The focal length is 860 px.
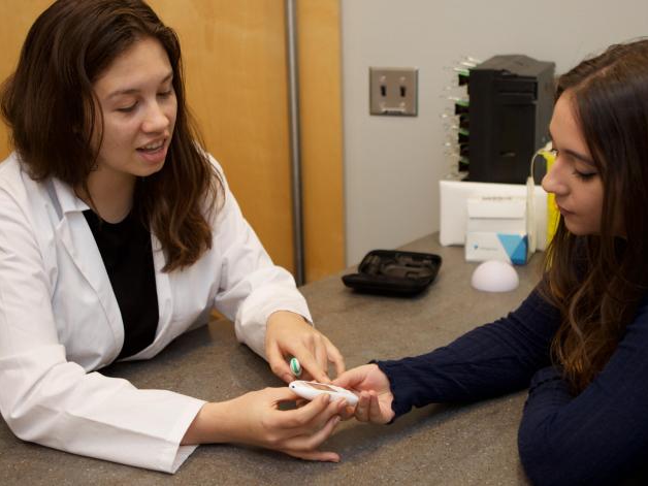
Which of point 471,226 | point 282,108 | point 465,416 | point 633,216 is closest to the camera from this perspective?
point 633,216

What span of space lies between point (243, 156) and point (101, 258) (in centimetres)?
120

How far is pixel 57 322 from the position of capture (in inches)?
52.0

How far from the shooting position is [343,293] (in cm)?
167

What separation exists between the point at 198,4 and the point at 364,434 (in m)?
1.51

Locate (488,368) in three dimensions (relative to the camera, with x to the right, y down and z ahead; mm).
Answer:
(232, 178, 1210)

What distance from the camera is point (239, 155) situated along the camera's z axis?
2513 mm

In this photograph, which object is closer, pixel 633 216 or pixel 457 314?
pixel 633 216

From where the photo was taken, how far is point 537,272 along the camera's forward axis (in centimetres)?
176

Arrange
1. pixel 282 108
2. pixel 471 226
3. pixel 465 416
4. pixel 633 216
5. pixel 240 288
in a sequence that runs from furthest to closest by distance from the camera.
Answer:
pixel 282 108, pixel 471 226, pixel 240 288, pixel 465 416, pixel 633 216

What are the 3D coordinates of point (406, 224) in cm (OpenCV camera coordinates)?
(24, -5, 250)

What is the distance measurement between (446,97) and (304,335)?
120cm

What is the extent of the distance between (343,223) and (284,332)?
135cm

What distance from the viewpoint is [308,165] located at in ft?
8.67

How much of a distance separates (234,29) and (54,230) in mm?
1236

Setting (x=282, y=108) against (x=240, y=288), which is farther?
(x=282, y=108)

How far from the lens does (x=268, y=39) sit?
8.12 ft

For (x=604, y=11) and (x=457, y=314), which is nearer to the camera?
(x=457, y=314)

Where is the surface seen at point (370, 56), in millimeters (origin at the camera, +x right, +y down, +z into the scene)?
(132, -524, 2411)

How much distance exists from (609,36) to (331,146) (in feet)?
2.87

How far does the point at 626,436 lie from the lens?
92 centimetres

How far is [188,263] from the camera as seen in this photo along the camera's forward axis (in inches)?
56.8

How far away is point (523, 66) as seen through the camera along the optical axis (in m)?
1.97
